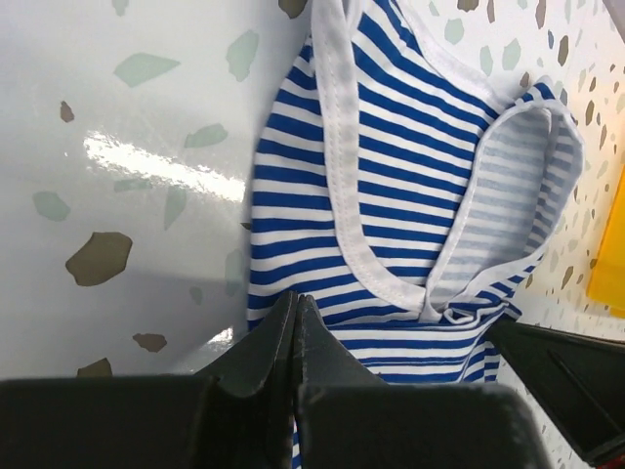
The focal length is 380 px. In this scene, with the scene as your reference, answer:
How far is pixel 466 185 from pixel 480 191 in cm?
1.3

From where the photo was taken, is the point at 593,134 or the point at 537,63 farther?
the point at 593,134

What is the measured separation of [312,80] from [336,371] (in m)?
0.105

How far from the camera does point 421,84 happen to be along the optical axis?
17.4cm

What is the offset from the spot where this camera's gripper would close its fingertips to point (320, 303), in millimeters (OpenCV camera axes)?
(9, 3, 14)

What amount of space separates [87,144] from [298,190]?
0.070 meters

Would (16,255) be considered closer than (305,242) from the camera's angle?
Yes

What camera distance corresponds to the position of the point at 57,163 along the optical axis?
103 mm

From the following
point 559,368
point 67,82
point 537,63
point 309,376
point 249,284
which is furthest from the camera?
point 537,63

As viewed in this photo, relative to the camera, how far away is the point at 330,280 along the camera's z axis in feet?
0.531

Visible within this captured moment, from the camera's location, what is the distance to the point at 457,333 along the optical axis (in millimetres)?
208

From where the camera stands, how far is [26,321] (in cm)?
10.6

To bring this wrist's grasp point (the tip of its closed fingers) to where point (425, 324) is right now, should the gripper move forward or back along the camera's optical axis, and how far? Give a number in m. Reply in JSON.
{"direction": "forward", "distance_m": 0.049}

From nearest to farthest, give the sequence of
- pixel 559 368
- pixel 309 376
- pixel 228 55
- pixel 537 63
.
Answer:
pixel 309 376 < pixel 228 55 < pixel 559 368 < pixel 537 63

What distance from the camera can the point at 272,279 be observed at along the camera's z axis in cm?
14.6

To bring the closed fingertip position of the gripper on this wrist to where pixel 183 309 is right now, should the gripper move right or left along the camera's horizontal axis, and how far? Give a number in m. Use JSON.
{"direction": "left", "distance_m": 0.039}

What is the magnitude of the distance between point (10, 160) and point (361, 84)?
12.1 cm

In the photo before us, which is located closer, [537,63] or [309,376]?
[309,376]

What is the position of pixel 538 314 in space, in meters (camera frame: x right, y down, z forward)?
(0.183, 0.063, 0.314)

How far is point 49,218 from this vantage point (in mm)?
105

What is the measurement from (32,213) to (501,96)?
0.736 feet

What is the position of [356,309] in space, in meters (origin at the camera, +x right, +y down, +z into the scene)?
(0.017, 0.033, 0.175)

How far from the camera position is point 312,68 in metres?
0.138

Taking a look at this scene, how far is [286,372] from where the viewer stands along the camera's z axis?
79mm

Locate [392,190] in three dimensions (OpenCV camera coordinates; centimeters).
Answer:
(3.4, -2.2, 17.7)

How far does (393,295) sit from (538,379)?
0.373 ft

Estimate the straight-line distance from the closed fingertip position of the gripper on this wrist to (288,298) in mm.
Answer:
15
